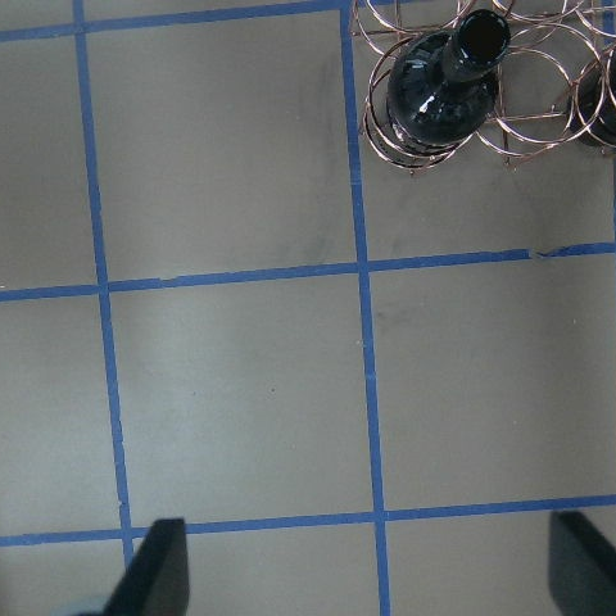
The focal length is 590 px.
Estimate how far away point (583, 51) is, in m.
0.53
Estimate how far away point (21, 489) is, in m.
0.57
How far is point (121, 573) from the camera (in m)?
0.58
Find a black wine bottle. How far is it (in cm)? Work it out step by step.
Pixel: (440, 96)
Edges: (429, 33), (475, 130)
Span in the image = √((475 − 429)² + (130 − 33)²) = 107 px
Real span ≈ 6.6 cm
Depth = focal length × real span ÷ span in the image = 590 × 6.6 ÷ 107 = 36.4 cm
